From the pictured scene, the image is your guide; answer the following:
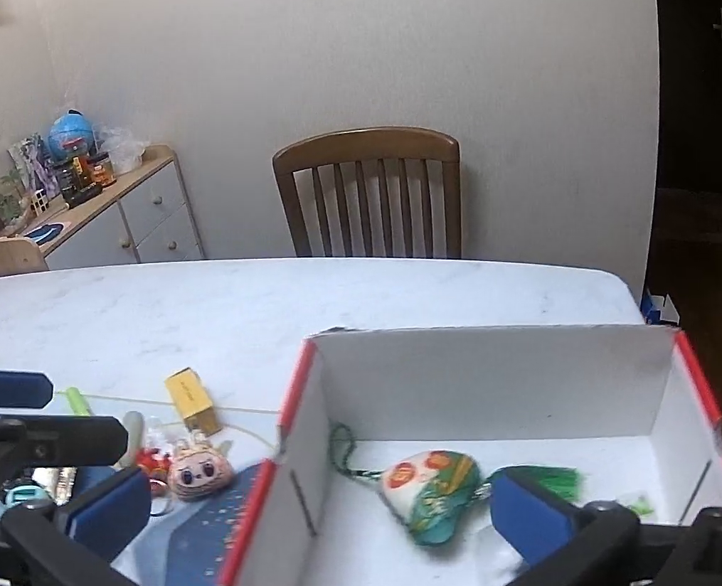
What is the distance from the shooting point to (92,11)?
1.20 meters

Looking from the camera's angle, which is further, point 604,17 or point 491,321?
point 604,17

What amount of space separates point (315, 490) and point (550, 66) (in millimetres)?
1132

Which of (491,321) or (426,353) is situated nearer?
(426,353)

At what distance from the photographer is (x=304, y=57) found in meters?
1.22

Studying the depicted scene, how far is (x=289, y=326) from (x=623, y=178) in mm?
1035

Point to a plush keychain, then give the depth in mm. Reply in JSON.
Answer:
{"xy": [198, 470], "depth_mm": 393}

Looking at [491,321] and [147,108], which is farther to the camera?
[147,108]

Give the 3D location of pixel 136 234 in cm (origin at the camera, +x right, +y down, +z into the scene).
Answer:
(-54.9, -15.5, 122.6)

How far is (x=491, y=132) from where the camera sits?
4.066 feet

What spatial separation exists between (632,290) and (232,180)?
45.82 inches

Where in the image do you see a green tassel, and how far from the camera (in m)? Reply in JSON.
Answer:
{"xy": [432, 495], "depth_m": 0.328}

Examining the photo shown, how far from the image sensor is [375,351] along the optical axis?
1.263ft

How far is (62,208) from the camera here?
1140mm

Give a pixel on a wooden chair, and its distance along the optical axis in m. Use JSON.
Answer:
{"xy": [371, 193], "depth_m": 1.336}

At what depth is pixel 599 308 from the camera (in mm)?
555

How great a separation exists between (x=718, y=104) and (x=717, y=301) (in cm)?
130.4

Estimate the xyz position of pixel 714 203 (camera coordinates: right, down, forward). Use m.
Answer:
(1.931, -0.537, 2.407)

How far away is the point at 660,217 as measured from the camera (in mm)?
2336

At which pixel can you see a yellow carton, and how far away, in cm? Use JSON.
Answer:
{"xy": [191, 409], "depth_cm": 44.9}

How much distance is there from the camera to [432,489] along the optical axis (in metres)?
0.33
